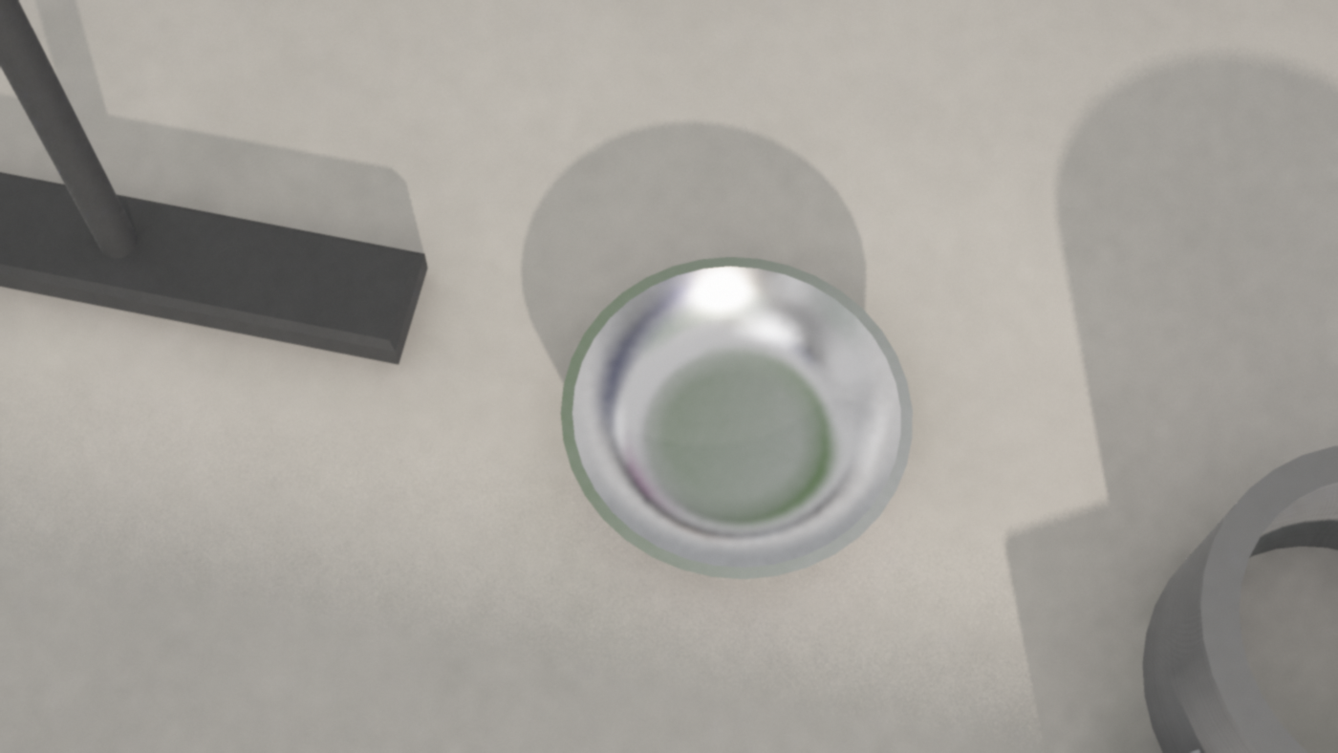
What depth would a depth sensor at the camera report for the bowl @ x=737, y=418? (Unit: mm)
455

How much farther off is point x=215, y=245 than point x=1198, y=572? (Unit: mm)
65

How far back from the lens is point x=683, y=380? (Unit: mm)
459

Between point x=683, y=380 and the bowl @ x=737, y=418, how far is it? (Unit: mm)
18

Is distance camera to point x=366, y=252 smaller than 200 mm? Write 1 for yes and 0 for no.
0

distance from camera to point x=42, y=173? (Unit: mm)
486

